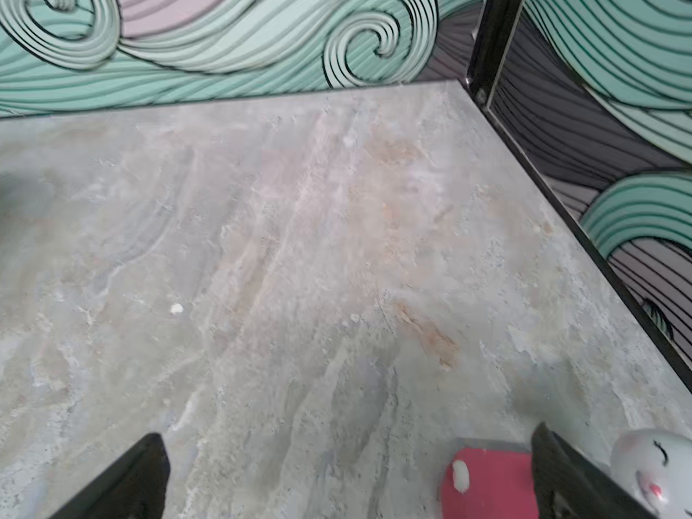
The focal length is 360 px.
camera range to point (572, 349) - 258mm
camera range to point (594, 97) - 352mm
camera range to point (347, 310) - 266mm
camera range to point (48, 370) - 228mm
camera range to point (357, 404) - 228mm
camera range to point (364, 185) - 346mm
